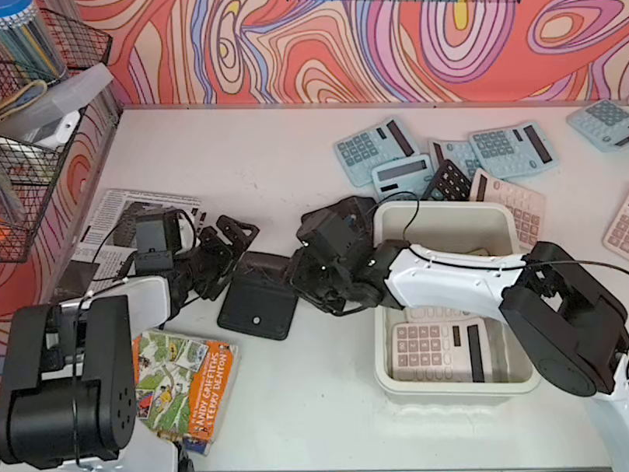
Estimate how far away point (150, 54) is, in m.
1.155
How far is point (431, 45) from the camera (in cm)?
116.0
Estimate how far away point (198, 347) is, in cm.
83.3
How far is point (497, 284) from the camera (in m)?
0.569
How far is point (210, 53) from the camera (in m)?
1.159
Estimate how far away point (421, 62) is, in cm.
118.7
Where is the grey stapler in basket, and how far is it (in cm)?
(53, 119), 73.7 cm
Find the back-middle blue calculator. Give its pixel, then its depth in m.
(504, 151), 1.114 m
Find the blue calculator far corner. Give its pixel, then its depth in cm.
(606, 124), 117.0 cm
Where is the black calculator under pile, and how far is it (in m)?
(452, 182), 1.024 m
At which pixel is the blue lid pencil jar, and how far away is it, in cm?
(7, 2), 70.1 cm
